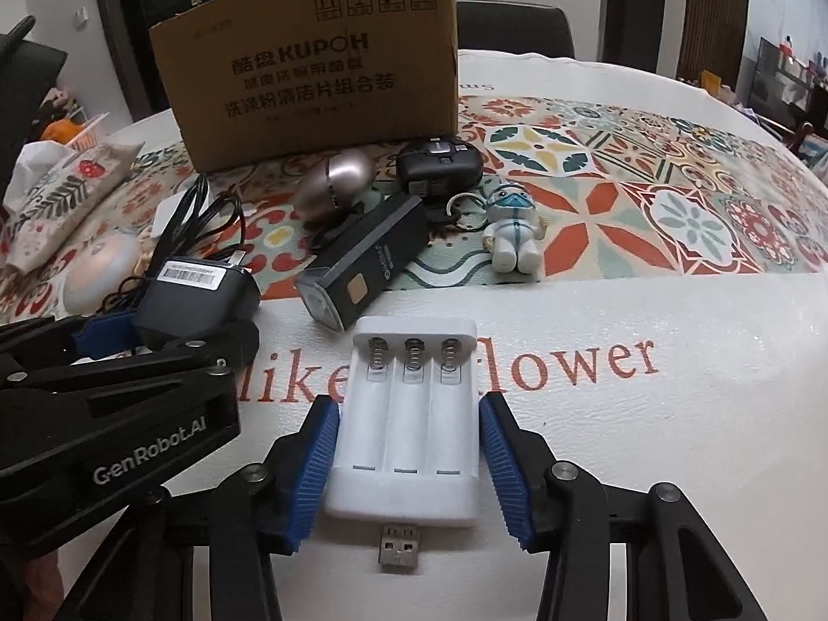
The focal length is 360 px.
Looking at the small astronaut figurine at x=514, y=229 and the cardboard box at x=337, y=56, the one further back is the cardboard box.
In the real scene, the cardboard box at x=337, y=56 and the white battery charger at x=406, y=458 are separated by 24.4 cm, point to point.
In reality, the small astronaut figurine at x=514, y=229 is 2.9 cm wide.
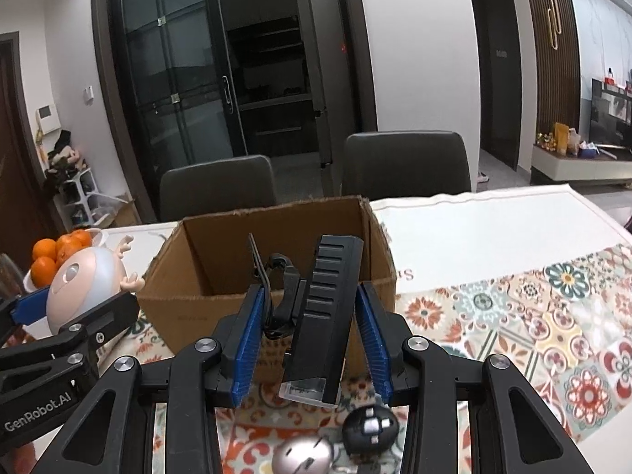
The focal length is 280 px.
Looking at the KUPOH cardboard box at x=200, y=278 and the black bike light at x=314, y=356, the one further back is the KUPOH cardboard box.
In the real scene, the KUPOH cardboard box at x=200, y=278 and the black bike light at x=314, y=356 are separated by 30.3 cm, point to point.
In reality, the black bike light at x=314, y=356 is 2.0 cm wide.
